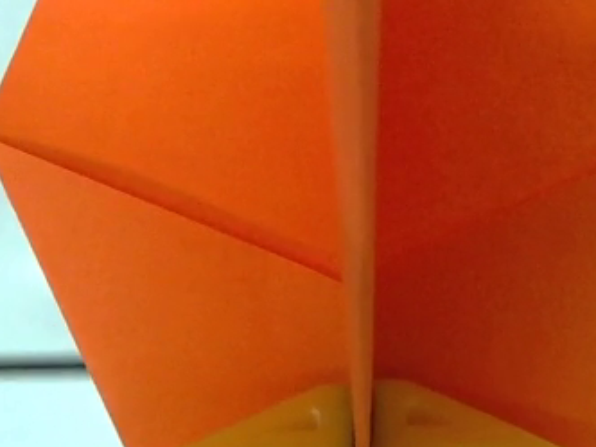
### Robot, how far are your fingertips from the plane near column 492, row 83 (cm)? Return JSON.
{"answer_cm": 4.7}

